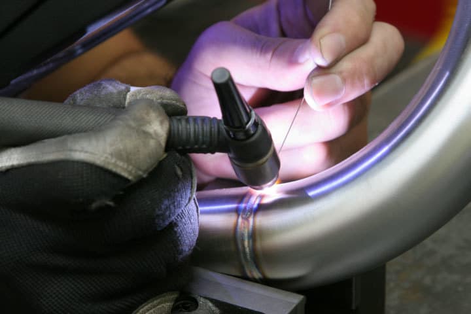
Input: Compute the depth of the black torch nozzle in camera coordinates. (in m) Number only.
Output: 0.40
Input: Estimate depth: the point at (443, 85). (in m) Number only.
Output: 0.43
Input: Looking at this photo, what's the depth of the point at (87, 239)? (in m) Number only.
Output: 0.40
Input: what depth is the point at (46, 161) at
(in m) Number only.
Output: 0.39
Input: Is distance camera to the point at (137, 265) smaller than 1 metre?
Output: Yep
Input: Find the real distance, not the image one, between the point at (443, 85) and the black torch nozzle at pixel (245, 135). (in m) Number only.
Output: 0.12
